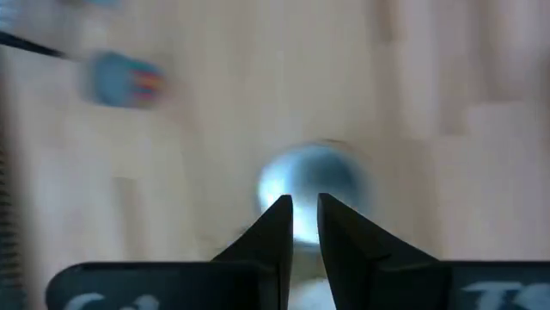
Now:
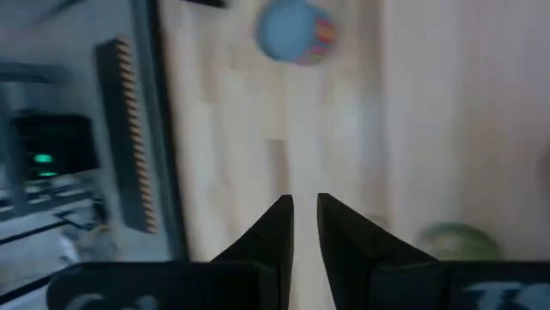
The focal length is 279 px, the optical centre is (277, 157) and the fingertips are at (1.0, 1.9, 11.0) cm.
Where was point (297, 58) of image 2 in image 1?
[123, 103]
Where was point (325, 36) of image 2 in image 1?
[148, 85]
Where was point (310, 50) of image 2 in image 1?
[135, 95]
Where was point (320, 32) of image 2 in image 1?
[141, 81]
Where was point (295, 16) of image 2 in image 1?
[120, 68]
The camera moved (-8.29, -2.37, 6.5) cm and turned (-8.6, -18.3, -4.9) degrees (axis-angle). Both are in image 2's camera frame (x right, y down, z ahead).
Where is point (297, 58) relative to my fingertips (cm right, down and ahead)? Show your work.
Same point in image 1: (123, 103)
Lens distortion: small
Corrected for the turn = (123, 103) rotated by (8.6, 18.3, 4.9) degrees = (227, 58)
Disparity in x = 227 - 297 = -70 px
Pixels from centre = 227 - 277 = -50 px
Depth = (focal length * move right - pixels from centre * move ahead) / disparity = (279 * (-8.29) - (-50) * 6.5) / (-70) = (-2312.91 - (-325)) / (-70) = -1987.91 / (-70) = 28.4 cm
Right of the camera = (x - centre x) * depth / focal length = (297 - 277) * 28.4 / 279 = 2.0 cm
Down from the camera = (y - centre y) * depth / focal length = (58 - 157) * 28.4 / 279 = -10.1 cm
From the fingertips = (right, down, depth) - fingertips = (2.0, -10.1, 28.4) - (1.0, 1.9, 11.0) = (1.0, -12.0, 17.4) cm
Would closing now pinch that exact spot? no
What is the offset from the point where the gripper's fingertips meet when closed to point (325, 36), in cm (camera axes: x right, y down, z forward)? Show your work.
Same point in image 1: (148, 85)
Lens distortion: small
Corrected for the turn = (148, 85) rotated by (8.6, 18.3, 4.9) degrees = (249, 40)
Disparity in x = 249 - 325 = -76 px
Pixels from centre = 249 - 277 = -28 px
Depth = (focal length * move right - pixels from centre * move ahead) / disparity = (279 * (-8.29) - (-28) * 6.5) / (-76) = (-2312.91 - (-182)) / (-76) = -2130.91 / (-76) = 28.0 cm
Right of the camera = (x - centre x) * depth / focal length = (325 - 277) * 28.0 / 279 = 4.8 cm
Down from the camera = (y - centre y) * depth / focal length = (36 - 157) * 28.0 / 279 = -12.1 cm
From the fingertips = (right, down, depth) - fingertips = (4.8, -12.1, 28.0) - (1.0, 1.9, 11.0) = (3.8, -14.0, 17.0) cm
Would closing now pinch that exact spot? no
